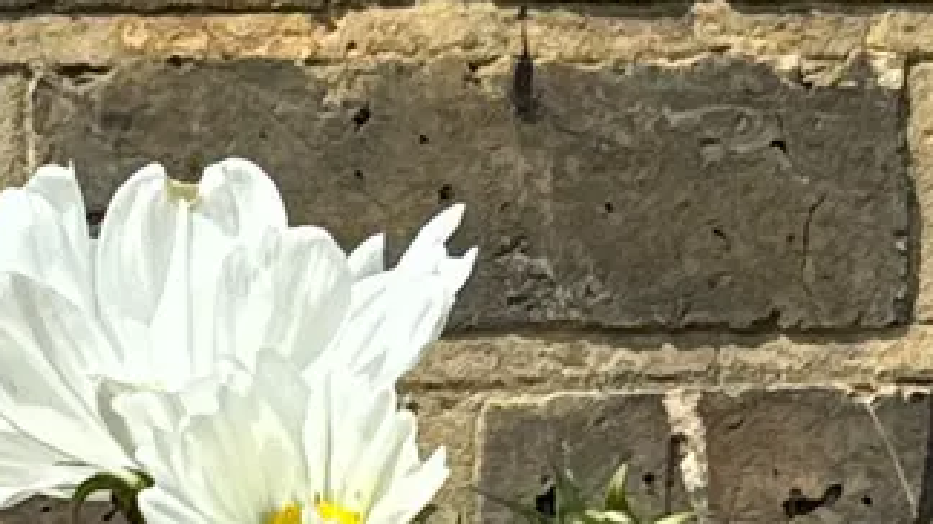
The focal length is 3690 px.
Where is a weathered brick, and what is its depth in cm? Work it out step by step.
Pixel: (557, 179)
Edge pixels: (38, 110), (902, 223)
Size in the image = √((902 - 38)² + (223 - 110)²) = 871 px
Physical size ≈ 20.3 cm
Depth = focal length · physical size / size in the image = 3690 · 20.3 / 871 = 86.0 cm
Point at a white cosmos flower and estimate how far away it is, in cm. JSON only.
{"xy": [145, 321], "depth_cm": 57.9}
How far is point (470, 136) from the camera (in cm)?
85.8
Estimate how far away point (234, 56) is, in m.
0.855
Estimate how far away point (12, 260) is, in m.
0.568
